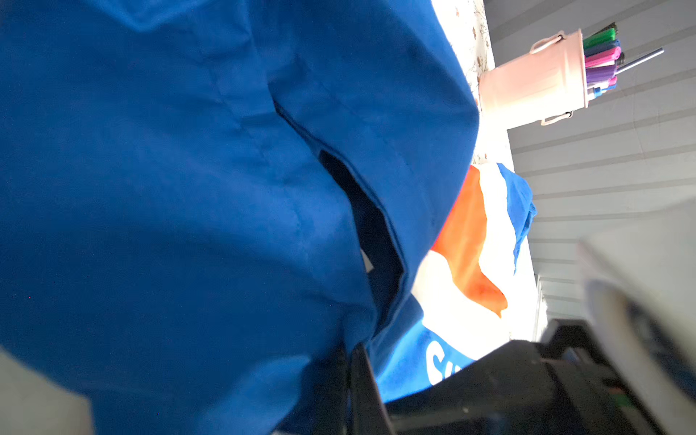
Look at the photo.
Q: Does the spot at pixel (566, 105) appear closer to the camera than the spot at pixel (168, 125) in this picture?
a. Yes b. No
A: b. No
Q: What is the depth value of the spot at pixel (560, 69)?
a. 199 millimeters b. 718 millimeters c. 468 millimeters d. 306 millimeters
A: d. 306 millimeters
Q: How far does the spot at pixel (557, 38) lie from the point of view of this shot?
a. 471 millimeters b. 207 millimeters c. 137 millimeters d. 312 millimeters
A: d. 312 millimeters
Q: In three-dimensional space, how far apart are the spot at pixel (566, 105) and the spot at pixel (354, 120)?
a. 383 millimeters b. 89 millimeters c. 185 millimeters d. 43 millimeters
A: a. 383 millimeters
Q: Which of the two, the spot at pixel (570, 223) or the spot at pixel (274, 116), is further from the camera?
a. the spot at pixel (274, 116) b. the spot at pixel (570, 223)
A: b. the spot at pixel (570, 223)
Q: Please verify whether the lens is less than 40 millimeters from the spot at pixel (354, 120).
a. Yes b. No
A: b. No
